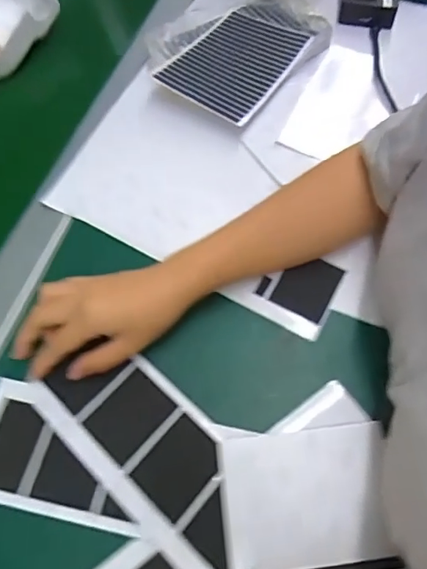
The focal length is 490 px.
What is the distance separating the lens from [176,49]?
0.54m

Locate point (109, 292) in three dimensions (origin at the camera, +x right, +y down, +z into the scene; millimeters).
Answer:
(-79, 5, 378)

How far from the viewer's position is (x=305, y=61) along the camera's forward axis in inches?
21.67

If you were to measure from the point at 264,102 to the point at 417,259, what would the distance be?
286 mm

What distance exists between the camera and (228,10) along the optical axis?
1.933 feet

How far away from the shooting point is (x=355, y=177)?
16.22 inches

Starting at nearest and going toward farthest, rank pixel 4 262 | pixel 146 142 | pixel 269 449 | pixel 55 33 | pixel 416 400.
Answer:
pixel 416 400 → pixel 269 449 → pixel 4 262 → pixel 146 142 → pixel 55 33

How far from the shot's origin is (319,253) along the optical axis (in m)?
0.42

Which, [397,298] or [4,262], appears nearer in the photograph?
[397,298]

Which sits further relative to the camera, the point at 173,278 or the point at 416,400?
the point at 173,278

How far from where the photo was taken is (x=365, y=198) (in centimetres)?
41.7

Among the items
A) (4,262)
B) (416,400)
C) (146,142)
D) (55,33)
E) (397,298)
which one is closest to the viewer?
(416,400)

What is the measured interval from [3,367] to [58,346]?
0.06 meters

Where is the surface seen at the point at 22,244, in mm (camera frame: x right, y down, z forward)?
(-176, -39, 455)

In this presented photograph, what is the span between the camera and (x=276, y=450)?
368mm

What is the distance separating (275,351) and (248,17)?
16.71 inches

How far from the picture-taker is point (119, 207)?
468 millimetres

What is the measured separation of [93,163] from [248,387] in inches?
10.25

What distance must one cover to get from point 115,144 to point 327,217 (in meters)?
0.23

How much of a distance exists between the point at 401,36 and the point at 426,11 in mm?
42

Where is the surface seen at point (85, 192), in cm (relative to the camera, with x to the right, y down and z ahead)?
(-12.3, -9.0, 46.8)

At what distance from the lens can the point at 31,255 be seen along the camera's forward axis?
0.45 m
